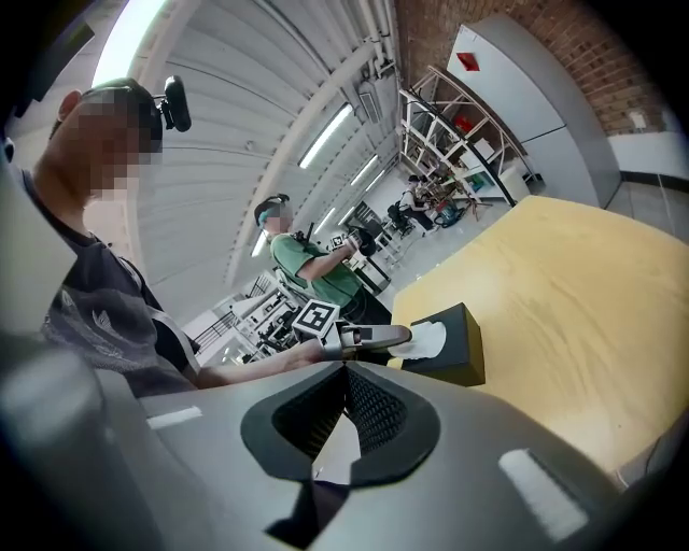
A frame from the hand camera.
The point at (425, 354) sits 0.2 meters from the camera.
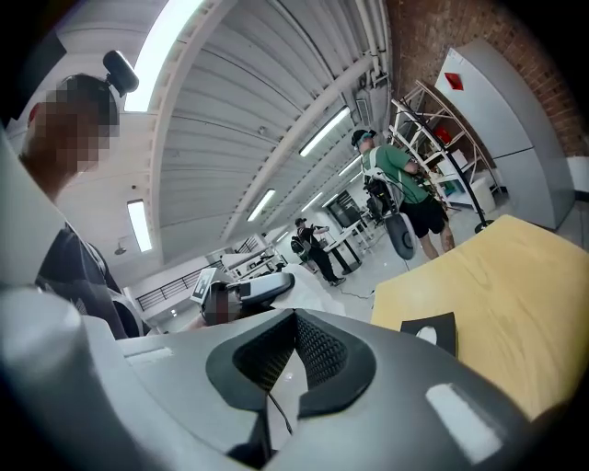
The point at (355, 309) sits 1.7 meters from the camera.
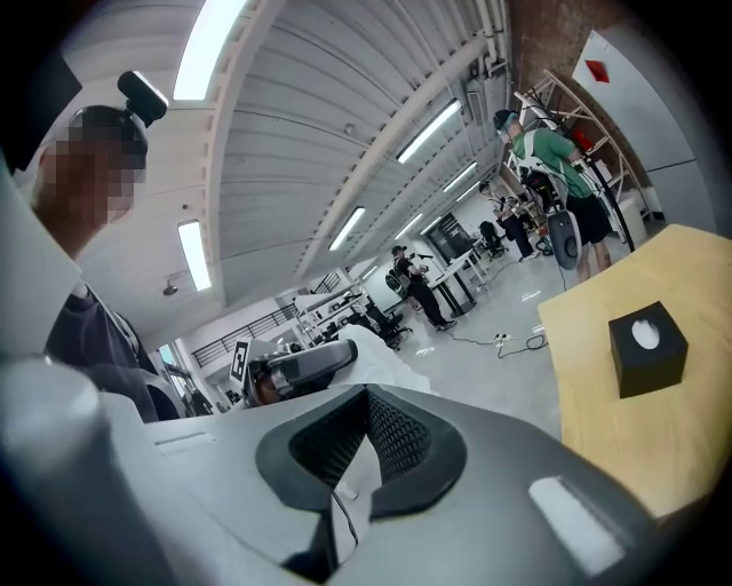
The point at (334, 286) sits 5.2 meters from the camera.
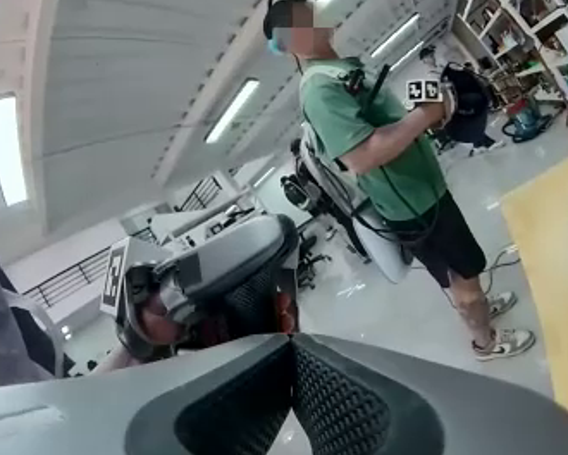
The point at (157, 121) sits 2.8 meters from the camera.
